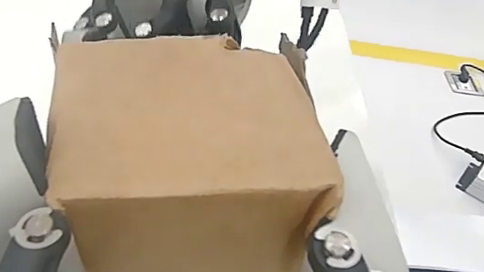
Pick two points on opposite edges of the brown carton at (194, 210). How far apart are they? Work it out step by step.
Physical span ≈ 5.9 cm
Endpoints: (63, 210), (334, 210)
Span in the image = 334 − 63 = 271 px
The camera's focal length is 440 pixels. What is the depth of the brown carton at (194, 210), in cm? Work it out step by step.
Distance from the camera = focal length × physical span ÷ span in the image = 440 × 5.9 ÷ 271 = 9.6 cm
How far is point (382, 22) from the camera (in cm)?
185.8
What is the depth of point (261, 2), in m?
0.68
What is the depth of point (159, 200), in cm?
9.3
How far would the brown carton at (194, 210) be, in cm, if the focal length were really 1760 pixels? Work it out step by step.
Distance from the camera = focal length × physical span ÷ span in the image = 1760 × 5.9 ÷ 271 = 38.3 cm
